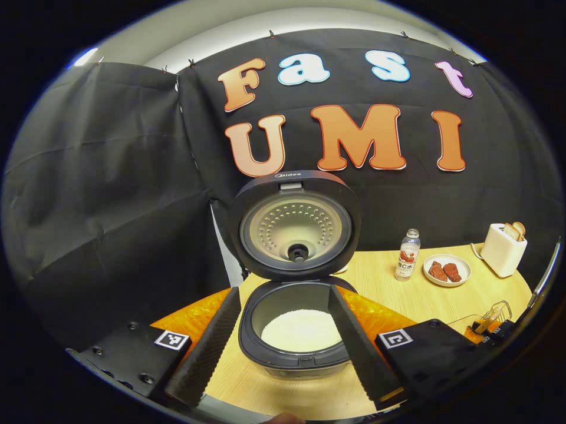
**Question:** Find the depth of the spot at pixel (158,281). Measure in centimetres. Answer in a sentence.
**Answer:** The spot at pixel (158,281) is at a depth of 65.1 centimetres.

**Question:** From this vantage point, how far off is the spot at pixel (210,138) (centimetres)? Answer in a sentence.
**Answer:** The distance between the lens and the spot at pixel (210,138) is 96.5 centimetres.

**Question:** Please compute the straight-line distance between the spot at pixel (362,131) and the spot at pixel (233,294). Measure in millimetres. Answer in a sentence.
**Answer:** A string stretched from the spot at pixel (362,131) to the spot at pixel (233,294) would measure 736 millimetres.

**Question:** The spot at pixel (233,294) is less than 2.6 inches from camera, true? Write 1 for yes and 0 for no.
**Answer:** 0

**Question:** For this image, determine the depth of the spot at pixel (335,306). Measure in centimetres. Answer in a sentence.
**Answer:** The spot at pixel (335,306) appears at a camera distance of 12.1 centimetres.

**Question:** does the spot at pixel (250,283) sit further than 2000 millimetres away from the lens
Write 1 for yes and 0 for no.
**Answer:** 0

